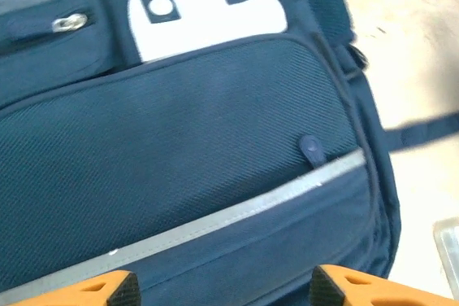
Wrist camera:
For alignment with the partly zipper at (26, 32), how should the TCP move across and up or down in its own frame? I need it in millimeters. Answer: left: 127, then up: 60
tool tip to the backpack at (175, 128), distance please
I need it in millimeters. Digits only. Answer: 117
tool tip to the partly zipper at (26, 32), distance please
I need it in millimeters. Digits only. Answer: 204
